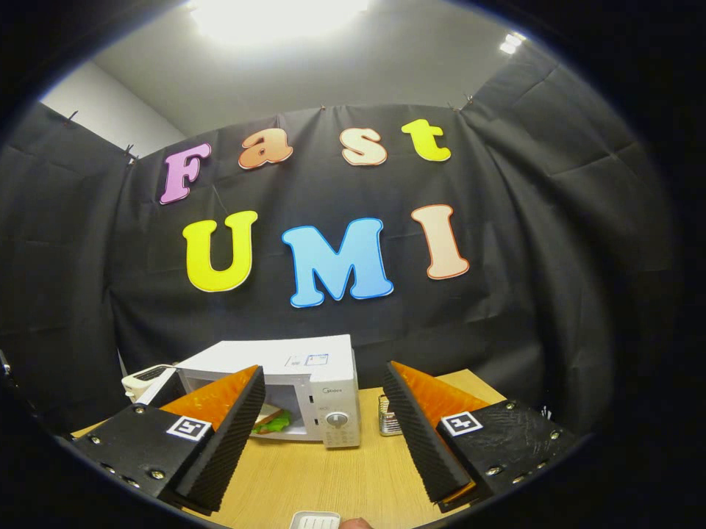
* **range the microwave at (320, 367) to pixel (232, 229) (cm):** 64
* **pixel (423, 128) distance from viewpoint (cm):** 88
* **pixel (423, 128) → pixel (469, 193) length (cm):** 40
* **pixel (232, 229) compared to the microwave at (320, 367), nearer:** microwave at (320, 367)
